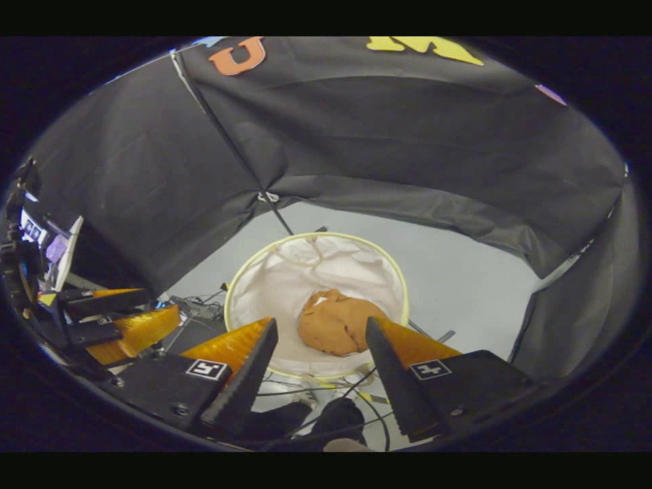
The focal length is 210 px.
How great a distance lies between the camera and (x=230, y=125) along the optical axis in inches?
21.53

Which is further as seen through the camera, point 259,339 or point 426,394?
point 259,339

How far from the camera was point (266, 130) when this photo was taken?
0.62 m

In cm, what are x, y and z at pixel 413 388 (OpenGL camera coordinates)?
(3.8, -6.6, -5.7)

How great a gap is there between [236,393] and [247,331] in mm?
66

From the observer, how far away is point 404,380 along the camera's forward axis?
0.218ft

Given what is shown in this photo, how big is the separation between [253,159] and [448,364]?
0.89 meters

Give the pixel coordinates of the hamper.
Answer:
[265,285]

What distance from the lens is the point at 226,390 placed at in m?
0.06

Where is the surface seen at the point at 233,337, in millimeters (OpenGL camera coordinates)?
(-59, -66, -109)

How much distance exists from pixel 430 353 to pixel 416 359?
0.040 ft

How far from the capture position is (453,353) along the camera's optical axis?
84mm

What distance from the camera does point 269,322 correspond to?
14.1 cm

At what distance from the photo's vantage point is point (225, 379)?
6.1cm

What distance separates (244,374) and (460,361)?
0.11m

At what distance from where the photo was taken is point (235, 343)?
102 millimetres

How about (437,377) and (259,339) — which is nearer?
(437,377)
